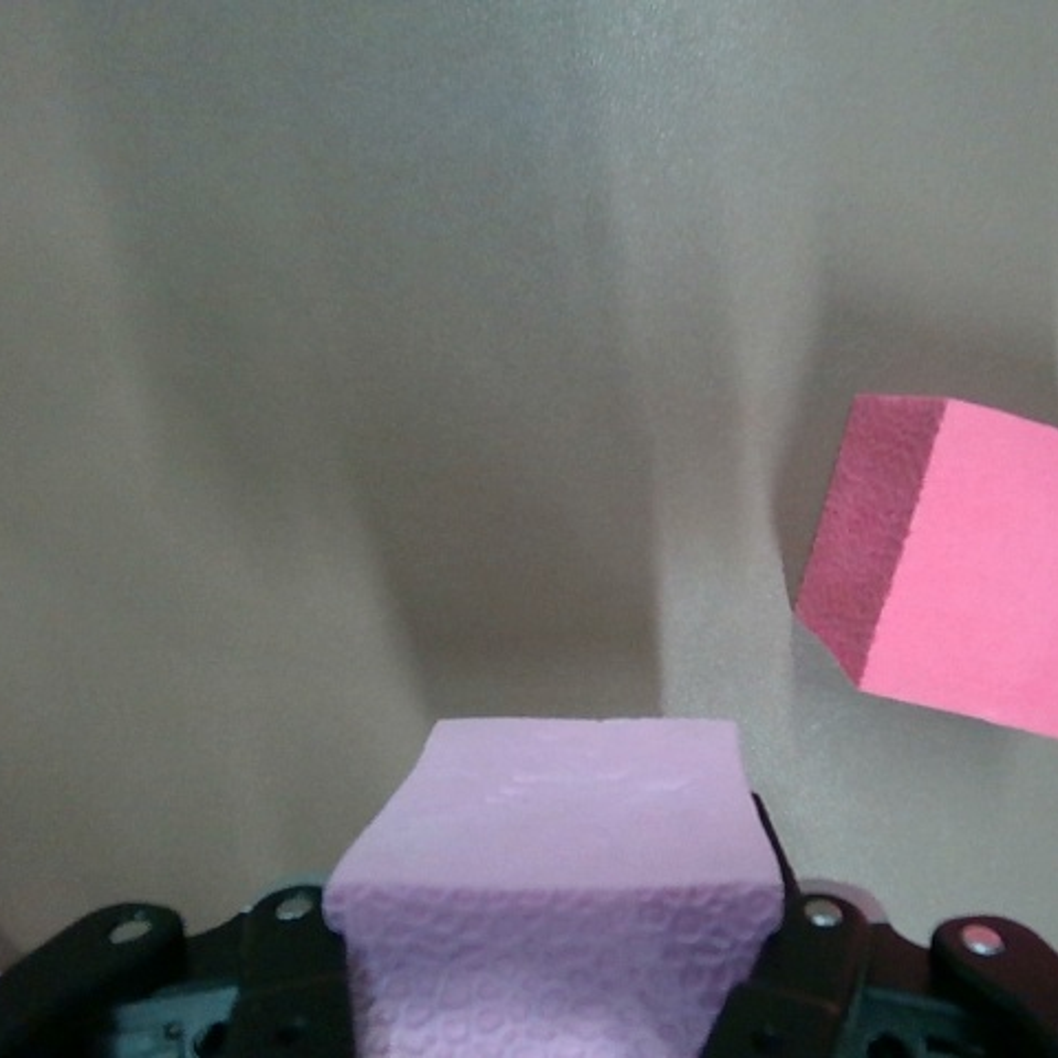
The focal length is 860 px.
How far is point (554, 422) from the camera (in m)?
0.215
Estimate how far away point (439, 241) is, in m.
0.206
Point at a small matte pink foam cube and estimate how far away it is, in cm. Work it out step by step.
Pixel: (1003, 574)
Edges: (969, 714), (1047, 425)
Apparent size = sqrt((1047 - 969)**2 + (714 - 425)**2) = 299 px
Physical size ~ 5.8 cm
Distance from the camera = focal length * physical size / apparent size = 860 * 5.8 / 299 = 16.7 cm
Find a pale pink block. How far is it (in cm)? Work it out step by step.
Pixel: (563, 891)
Edges: (327, 888), (781, 888)
Apparent size = 781 - 327 = 454 px
Physical size ~ 5.8 cm
Distance from the camera = focal length * physical size / apparent size = 860 * 5.8 / 454 = 11.0 cm
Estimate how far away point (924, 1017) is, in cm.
10.3
